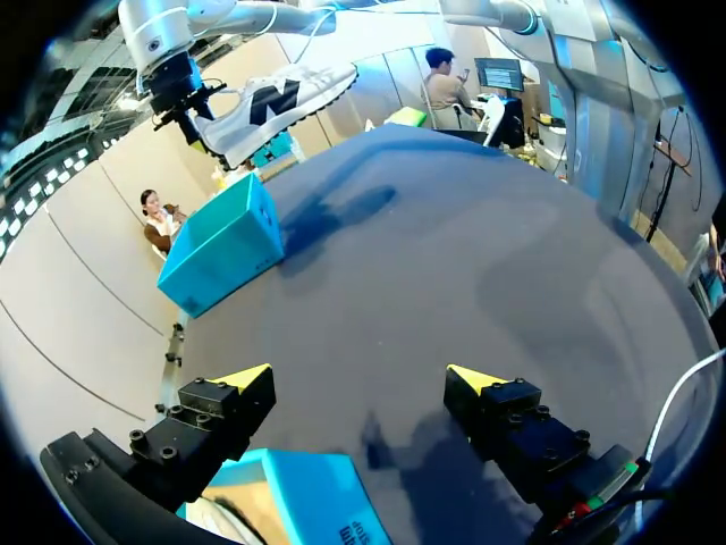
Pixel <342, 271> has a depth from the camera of 16.7in.
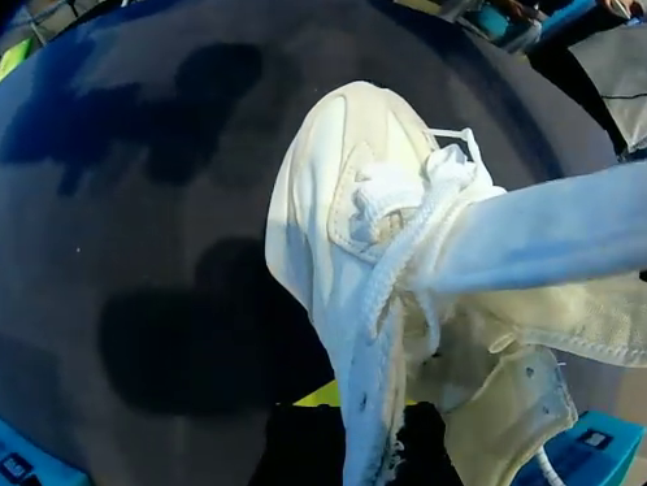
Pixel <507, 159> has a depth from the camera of 10.5in.
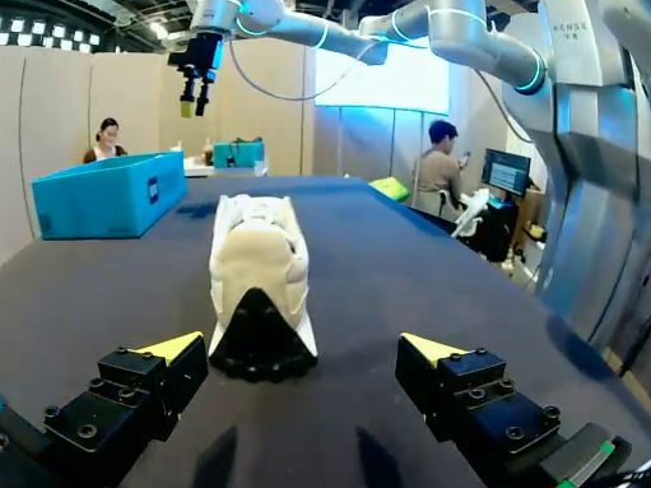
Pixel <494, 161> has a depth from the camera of 85.8in.
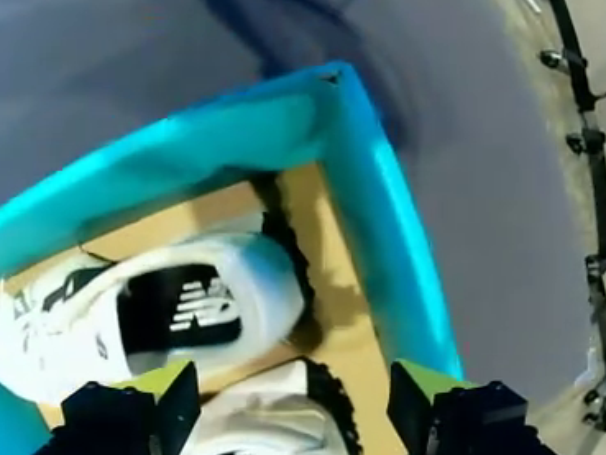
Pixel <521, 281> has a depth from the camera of 10.8in.
